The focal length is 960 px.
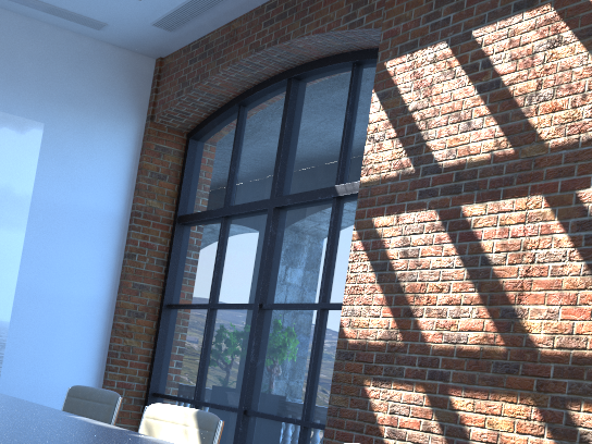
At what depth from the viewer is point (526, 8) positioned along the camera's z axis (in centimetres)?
498

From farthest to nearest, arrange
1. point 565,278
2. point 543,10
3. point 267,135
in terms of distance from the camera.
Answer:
point 267,135 > point 543,10 > point 565,278

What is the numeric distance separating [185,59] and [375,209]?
3667 millimetres

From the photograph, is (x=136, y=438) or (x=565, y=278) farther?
(x=565, y=278)

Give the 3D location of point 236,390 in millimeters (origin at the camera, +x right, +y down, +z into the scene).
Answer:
(-474, 1343, 7618)

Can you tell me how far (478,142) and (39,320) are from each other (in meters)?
4.90

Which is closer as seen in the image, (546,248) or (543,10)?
(546,248)

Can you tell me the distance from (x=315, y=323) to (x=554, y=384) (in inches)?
108

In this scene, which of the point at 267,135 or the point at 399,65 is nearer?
the point at 399,65

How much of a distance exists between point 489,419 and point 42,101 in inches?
221

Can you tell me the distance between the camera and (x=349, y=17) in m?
6.49

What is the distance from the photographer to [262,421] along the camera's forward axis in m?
7.18

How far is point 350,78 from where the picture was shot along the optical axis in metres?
7.10

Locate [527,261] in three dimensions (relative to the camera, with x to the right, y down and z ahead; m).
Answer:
(1.09, 0.19, 4.56)

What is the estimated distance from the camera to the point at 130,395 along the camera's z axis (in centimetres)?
879

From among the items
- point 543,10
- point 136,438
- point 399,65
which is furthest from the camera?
point 399,65

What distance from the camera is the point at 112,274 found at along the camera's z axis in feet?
29.2

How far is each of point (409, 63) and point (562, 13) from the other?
3.83ft

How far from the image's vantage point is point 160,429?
4135 mm

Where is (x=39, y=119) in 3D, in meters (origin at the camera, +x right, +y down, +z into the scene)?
(-2.29, -0.91, 8.66)

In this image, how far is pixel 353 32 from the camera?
21.4ft

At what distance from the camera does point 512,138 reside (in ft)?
15.9

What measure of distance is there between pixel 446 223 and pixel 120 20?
440 cm
